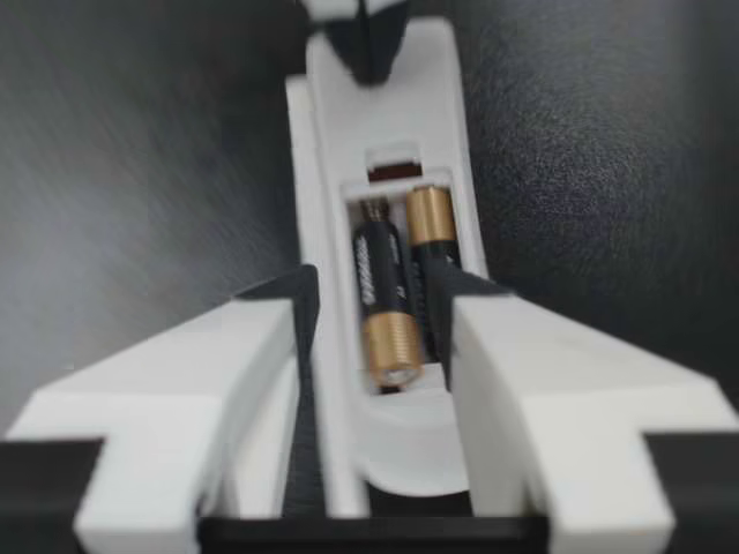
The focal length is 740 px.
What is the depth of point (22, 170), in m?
0.25
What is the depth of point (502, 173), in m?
0.24
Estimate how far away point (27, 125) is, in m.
0.25
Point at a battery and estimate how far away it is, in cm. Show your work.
Location: (390, 337)
Edges: (370, 201), (398, 386)
Apparent size = √((398 − 370)² + (386 − 201)²) = 187 px
Actual size ≈ 5.5 cm
Depth = focal length × actual size / apparent size = 740 × 5.5 / 187 = 21.8 cm
